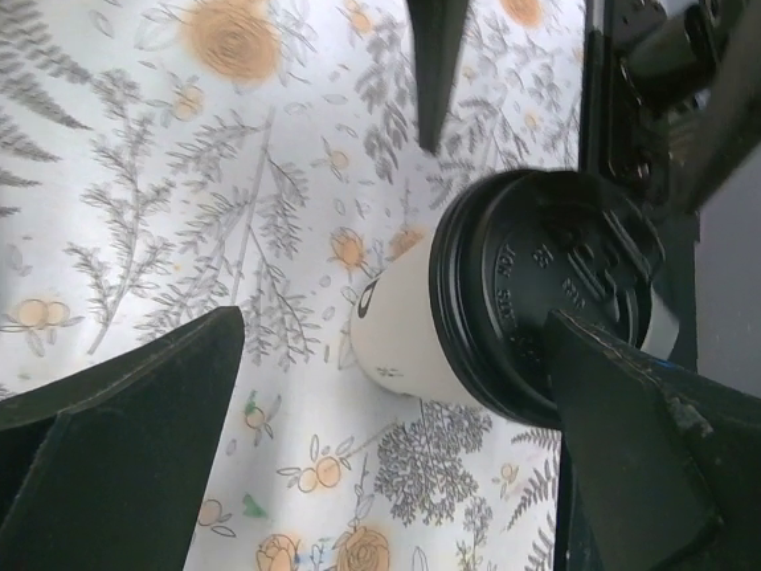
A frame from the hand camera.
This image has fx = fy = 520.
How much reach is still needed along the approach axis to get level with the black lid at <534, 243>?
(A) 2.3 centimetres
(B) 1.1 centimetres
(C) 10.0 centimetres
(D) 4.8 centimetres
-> (A) 2.3 centimetres
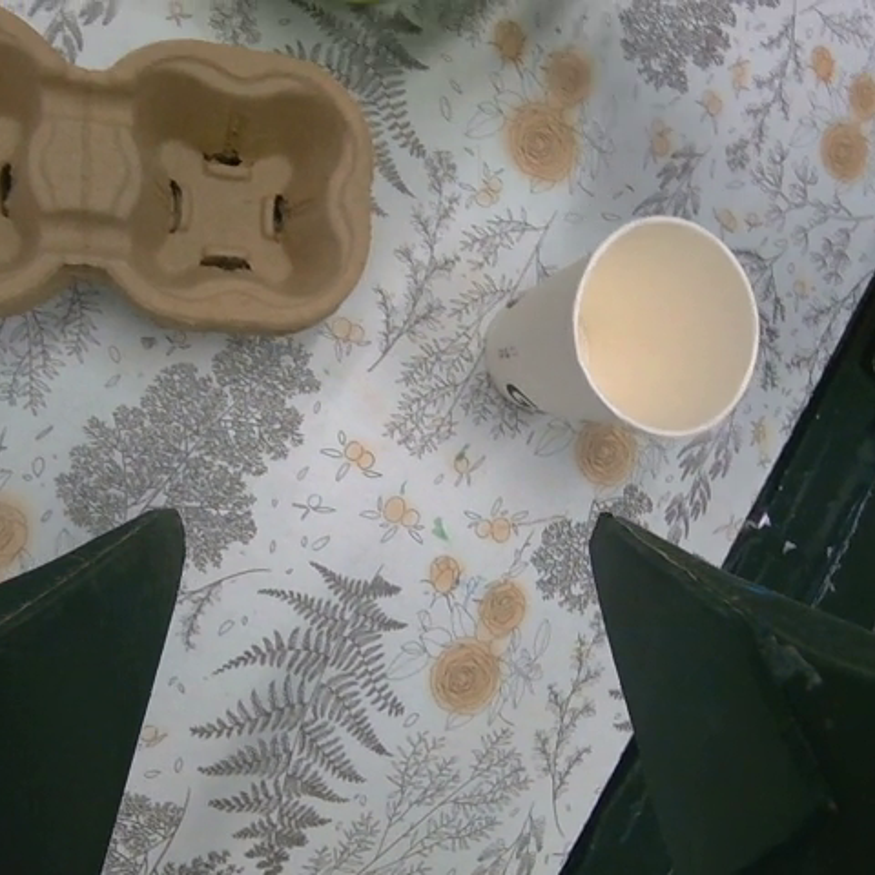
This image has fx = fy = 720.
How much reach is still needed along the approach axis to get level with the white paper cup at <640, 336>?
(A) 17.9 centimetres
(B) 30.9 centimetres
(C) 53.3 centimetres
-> (A) 17.9 centimetres
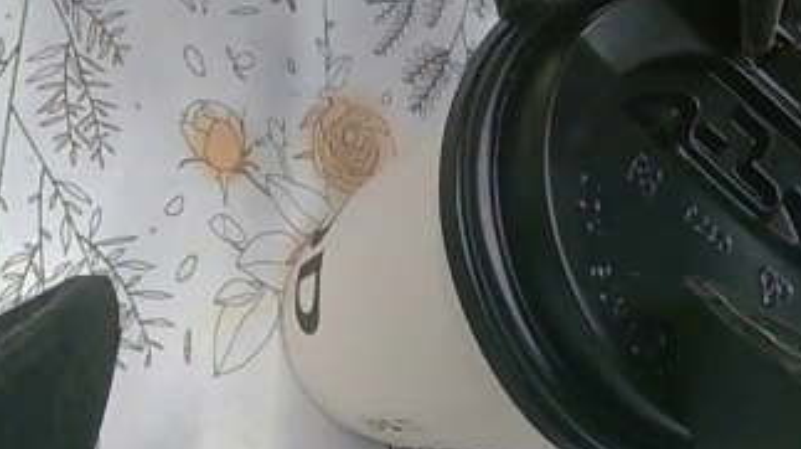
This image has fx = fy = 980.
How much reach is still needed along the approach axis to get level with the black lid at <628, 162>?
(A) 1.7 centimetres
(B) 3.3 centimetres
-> (A) 1.7 centimetres
